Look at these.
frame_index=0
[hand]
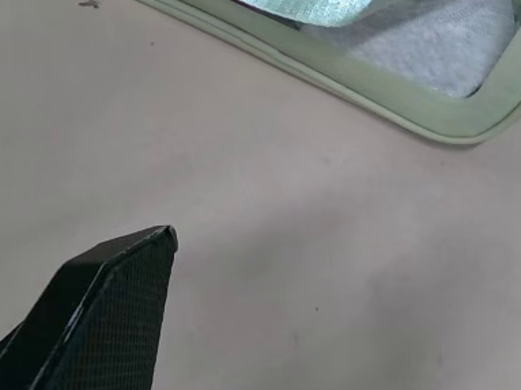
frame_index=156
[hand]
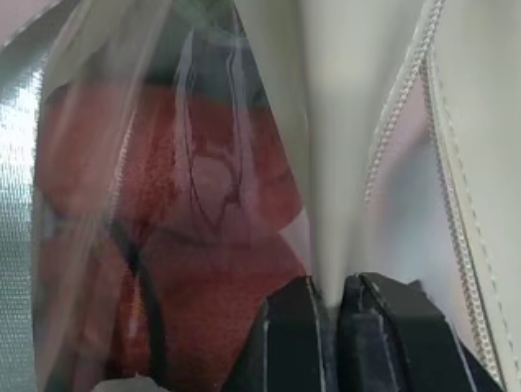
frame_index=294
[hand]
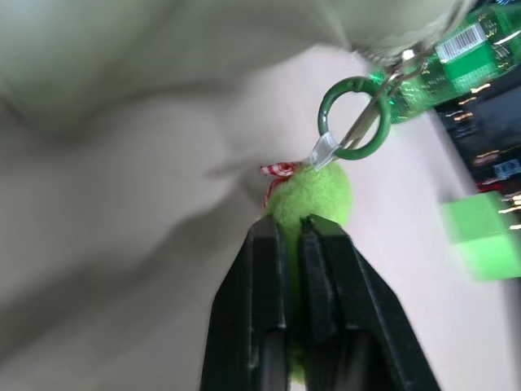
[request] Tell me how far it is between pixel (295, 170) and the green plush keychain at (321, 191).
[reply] 0.010 meters
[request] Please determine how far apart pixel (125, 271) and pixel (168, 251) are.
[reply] 0.014 meters
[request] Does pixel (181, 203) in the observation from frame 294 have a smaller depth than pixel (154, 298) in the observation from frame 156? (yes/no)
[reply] yes
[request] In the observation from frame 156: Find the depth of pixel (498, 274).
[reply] 0.110 meters
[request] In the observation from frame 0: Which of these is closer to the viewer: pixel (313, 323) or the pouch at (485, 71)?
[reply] pixel (313, 323)
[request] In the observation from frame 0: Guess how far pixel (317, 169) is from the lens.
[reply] 0.226 meters
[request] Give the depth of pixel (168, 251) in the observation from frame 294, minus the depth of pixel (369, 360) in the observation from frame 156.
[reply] 0.022 meters
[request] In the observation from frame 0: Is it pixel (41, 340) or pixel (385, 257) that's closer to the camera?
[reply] pixel (41, 340)
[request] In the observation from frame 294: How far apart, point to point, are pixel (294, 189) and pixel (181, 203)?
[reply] 0.037 meters
